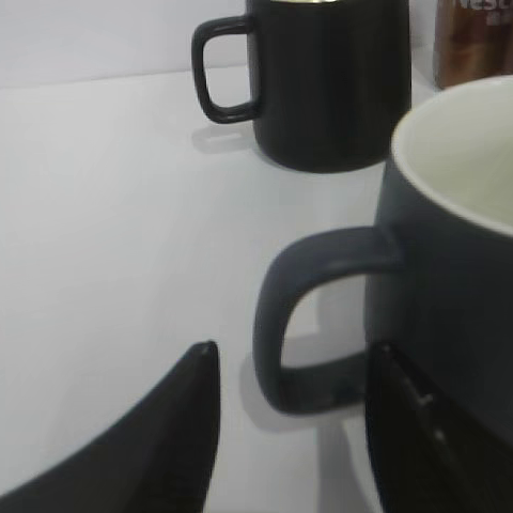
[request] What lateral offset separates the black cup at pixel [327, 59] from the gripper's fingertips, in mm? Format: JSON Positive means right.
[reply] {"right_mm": 19}
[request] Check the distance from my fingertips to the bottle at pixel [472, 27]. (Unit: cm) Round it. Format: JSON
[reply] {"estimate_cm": 28}
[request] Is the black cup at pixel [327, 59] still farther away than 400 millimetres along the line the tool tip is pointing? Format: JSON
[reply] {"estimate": false}
